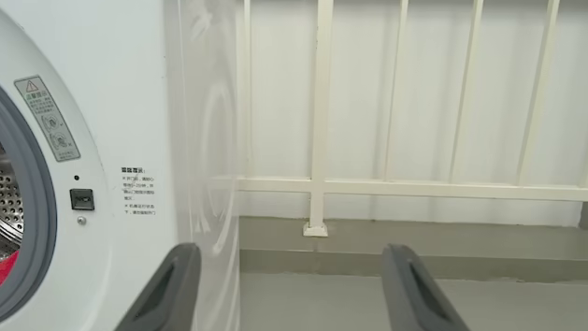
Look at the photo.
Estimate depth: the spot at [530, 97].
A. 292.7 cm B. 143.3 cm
B. 143.3 cm
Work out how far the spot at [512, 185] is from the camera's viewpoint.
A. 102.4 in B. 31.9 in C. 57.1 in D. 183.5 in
C. 57.1 in
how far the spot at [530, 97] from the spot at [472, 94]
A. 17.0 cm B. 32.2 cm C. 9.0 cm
A. 17.0 cm
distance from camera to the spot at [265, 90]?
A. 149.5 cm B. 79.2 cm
A. 149.5 cm
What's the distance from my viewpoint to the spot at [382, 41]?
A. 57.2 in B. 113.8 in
A. 57.2 in
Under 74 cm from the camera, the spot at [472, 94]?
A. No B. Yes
A. No
